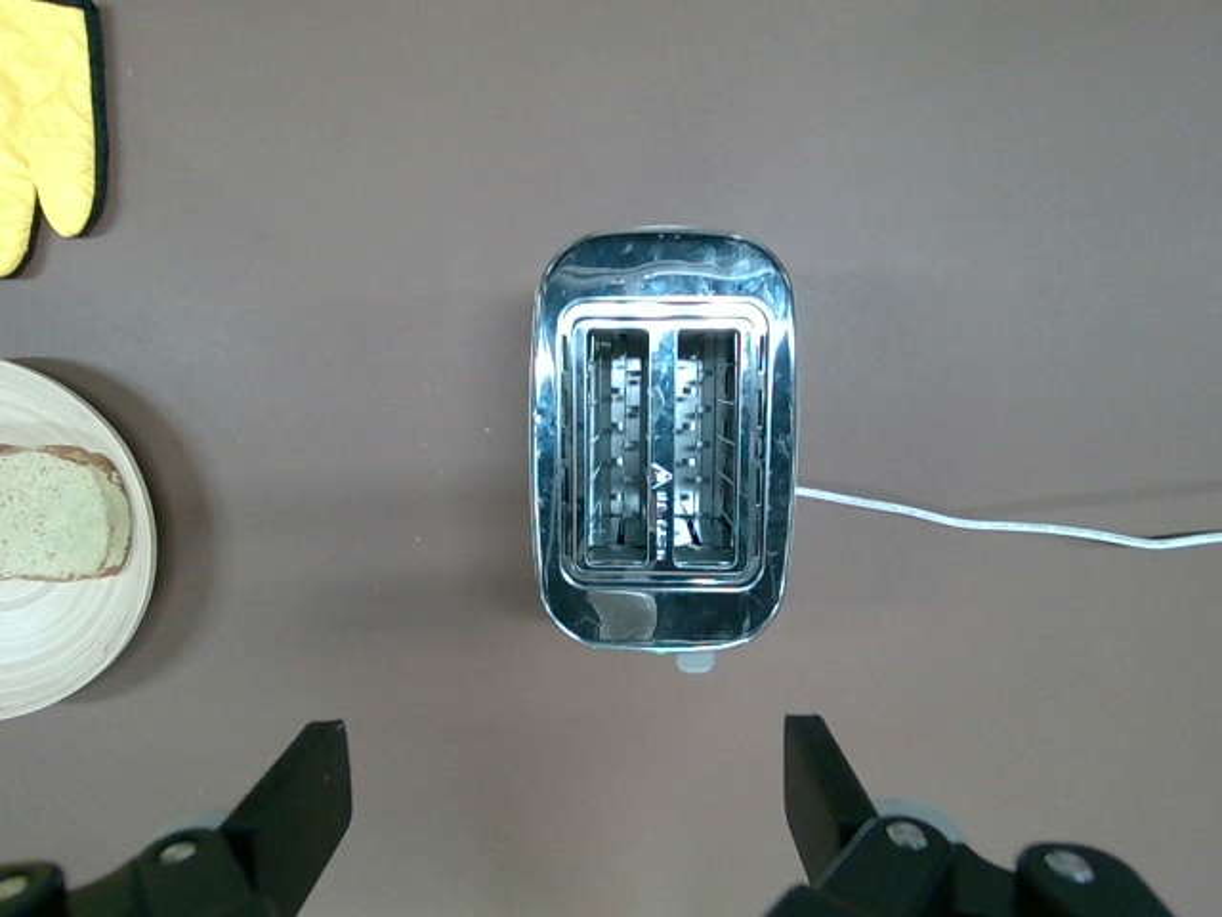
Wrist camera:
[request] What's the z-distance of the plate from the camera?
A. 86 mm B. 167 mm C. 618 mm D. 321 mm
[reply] C.
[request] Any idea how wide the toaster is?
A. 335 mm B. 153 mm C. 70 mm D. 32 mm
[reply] B.
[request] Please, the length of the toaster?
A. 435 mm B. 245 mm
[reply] B.
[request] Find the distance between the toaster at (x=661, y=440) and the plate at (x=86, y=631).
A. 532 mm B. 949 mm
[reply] A.
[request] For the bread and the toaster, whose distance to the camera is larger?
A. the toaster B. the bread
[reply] B.
